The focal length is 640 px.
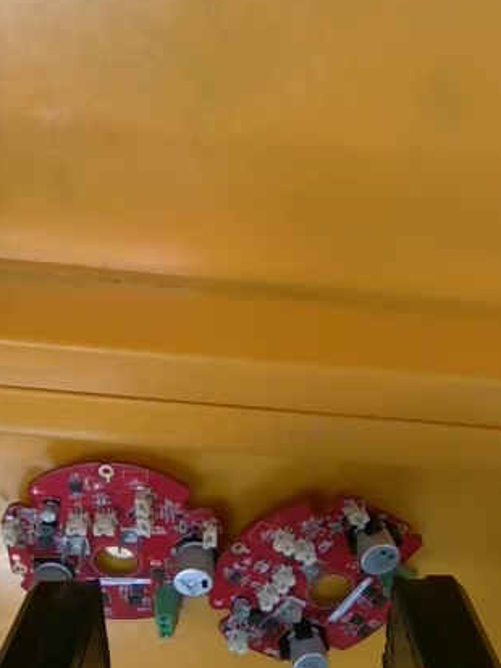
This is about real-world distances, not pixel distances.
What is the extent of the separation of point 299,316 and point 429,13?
11.2 centimetres

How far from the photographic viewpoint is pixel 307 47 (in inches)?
8.39

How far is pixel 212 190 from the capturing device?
0.755ft

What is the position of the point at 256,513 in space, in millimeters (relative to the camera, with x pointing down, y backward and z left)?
(76, -276, -2)

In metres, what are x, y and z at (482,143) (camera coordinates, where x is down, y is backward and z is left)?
(-0.069, -0.225, -0.084)

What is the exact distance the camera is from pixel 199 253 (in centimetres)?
23.8

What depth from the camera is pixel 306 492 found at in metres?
0.273

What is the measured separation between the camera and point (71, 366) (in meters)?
0.184

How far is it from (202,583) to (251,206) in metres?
0.151

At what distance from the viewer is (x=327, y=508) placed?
26.7 centimetres

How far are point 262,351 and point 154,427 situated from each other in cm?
3.9

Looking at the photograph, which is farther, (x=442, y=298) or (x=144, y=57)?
(x=442, y=298)

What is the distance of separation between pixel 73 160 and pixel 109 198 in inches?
0.71

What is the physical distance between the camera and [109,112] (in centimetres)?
22.0

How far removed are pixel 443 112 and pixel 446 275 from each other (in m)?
0.061

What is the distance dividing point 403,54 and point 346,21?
0.074 feet

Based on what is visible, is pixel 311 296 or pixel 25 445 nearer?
pixel 311 296

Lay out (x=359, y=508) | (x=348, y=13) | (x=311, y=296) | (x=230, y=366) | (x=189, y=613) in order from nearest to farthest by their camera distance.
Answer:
(x=230, y=366)
(x=348, y=13)
(x=311, y=296)
(x=359, y=508)
(x=189, y=613)

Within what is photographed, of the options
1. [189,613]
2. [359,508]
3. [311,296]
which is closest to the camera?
[311,296]

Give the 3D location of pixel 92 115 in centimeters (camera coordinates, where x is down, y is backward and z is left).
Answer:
(-7.7, -22.0, 5.6)

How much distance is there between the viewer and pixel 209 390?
188 millimetres

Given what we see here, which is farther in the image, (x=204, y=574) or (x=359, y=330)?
(x=204, y=574)

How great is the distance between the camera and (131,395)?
188 millimetres
